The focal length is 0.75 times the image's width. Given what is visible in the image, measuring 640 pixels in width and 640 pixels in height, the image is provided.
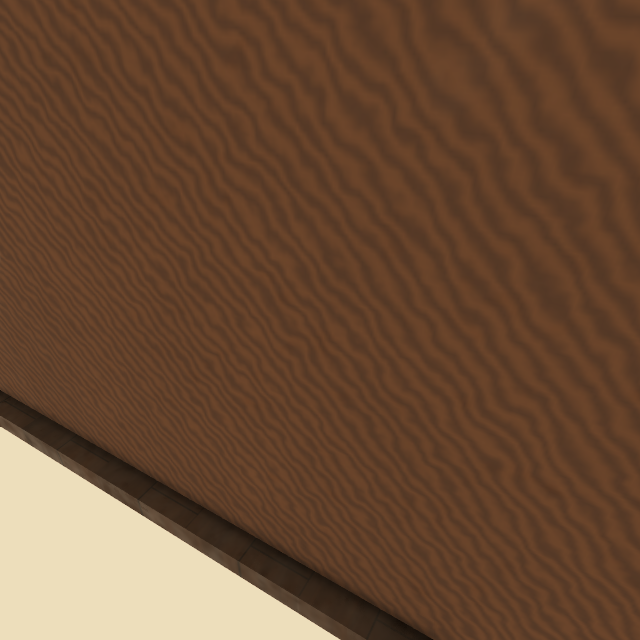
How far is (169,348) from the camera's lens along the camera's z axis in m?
0.72

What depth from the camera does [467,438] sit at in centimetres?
51.1

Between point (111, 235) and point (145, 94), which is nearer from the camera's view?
point (145, 94)

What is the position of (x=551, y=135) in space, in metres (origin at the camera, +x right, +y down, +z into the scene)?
(0.161, -0.128, 0.341)

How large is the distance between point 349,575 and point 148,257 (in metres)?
0.57

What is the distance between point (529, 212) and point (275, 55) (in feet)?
0.81

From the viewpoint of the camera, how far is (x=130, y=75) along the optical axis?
19.93 inches

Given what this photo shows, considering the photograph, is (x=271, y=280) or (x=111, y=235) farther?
(x=111, y=235)

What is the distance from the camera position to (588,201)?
349 mm

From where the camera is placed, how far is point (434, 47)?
0.35 m

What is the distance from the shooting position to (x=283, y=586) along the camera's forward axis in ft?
2.61

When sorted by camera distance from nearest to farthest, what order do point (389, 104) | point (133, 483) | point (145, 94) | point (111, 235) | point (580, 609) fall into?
1. point (389, 104)
2. point (145, 94)
3. point (580, 609)
4. point (111, 235)
5. point (133, 483)

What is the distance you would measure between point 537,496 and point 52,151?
0.71m

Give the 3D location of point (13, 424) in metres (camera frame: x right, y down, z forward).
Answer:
(-0.685, 0.234, 1.093)

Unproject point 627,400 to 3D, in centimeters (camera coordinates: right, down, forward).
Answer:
(25.4, 6.7, 40.4)

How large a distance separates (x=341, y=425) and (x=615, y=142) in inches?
16.12

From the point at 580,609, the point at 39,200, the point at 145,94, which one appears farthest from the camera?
the point at 39,200

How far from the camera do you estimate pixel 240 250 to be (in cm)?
54.7

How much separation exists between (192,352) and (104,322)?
187 mm

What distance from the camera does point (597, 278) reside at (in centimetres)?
37.0

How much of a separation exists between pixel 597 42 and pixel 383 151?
0.530ft

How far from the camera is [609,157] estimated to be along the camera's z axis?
12.98 inches
